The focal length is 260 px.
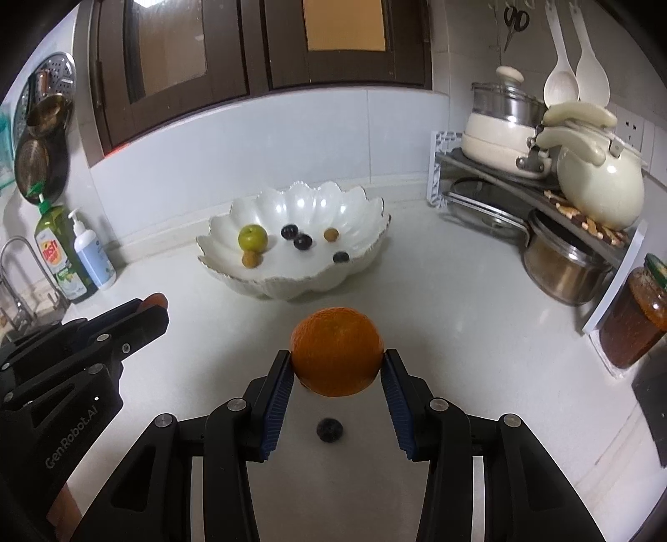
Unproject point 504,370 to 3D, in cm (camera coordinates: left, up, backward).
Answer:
(-18.1, -9.1, -22.7)

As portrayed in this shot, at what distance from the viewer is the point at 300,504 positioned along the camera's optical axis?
15.2cm

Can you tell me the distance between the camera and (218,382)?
244 millimetres

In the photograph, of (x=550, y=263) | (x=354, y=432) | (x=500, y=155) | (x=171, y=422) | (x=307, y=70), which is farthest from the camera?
(x=307, y=70)

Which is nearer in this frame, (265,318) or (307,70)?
(265,318)

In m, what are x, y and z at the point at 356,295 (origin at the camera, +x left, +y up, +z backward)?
(-0.025, -0.012, -0.329)

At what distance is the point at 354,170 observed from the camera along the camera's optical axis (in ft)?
1.585

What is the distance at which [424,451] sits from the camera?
0.062 m

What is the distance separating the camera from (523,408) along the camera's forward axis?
0.618 feet

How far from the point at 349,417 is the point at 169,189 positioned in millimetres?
503

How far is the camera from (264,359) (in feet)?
0.870

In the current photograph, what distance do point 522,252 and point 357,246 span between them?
1.015ft

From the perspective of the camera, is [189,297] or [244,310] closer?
[244,310]

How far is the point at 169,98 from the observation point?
33.1 cm

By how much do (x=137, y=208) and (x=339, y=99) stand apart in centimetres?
46.3

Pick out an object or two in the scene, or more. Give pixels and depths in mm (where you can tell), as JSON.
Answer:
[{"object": "dark round fruit", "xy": [329, 428], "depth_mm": 194}, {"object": "tap", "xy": [25, 312]}]

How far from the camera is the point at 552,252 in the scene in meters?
0.265

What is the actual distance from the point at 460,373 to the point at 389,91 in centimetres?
48.7
